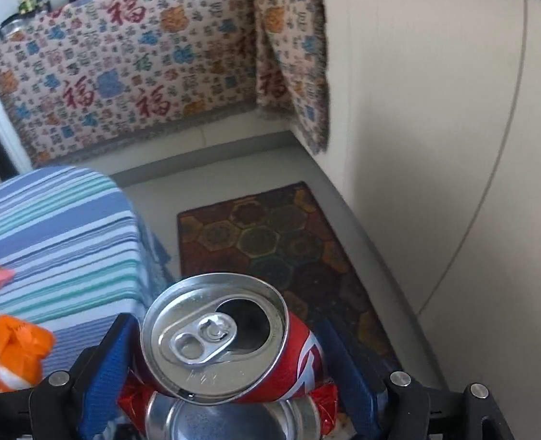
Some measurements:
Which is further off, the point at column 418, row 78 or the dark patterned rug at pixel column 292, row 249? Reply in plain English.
It would be the dark patterned rug at pixel column 292, row 249.

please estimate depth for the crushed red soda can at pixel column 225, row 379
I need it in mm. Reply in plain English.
I'd say 75 millimetres.

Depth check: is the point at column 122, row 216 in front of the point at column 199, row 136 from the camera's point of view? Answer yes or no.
yes

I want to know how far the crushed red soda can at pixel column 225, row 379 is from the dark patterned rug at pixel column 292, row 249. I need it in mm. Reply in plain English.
780 millimetres or so.

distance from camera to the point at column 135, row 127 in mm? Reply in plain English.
It's about 943 millimetres away.

